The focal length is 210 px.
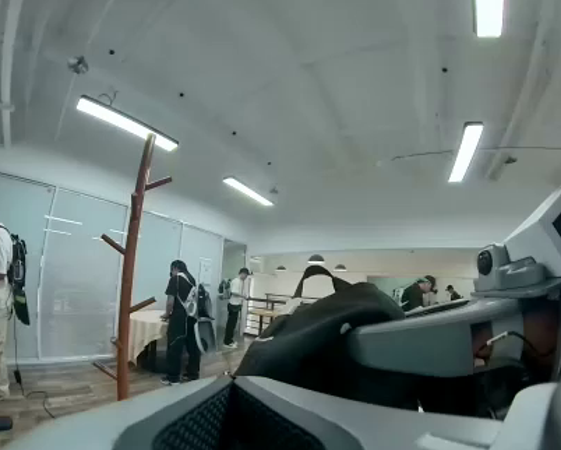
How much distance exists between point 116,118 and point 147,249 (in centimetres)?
195.0

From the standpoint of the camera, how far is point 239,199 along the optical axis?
483.6 cm

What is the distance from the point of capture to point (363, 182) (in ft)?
14.62

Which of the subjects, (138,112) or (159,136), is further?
(138,112)

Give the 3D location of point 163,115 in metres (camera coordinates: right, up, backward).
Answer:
(-1.525, 1.619, -2.614)

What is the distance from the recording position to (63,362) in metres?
1.38

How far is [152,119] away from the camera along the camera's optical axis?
2.60 meters

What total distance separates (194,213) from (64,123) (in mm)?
2557

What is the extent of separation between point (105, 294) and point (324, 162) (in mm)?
4255

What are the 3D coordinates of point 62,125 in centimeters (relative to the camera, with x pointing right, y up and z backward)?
(-271.7, 155.3, -185.4)

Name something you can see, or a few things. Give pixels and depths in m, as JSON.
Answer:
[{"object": "cap", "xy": [324, 327], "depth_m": 0.123}, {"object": "coat rack", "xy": [127, 289], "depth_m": 0.461}]

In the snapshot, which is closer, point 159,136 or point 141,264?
point 159,136

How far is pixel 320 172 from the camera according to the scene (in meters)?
4.36

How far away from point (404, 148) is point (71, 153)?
16.641 ft

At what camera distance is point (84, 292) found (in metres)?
1.91

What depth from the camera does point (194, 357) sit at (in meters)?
2.03

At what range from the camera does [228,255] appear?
14.543 feet

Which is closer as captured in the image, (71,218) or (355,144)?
(71,218)
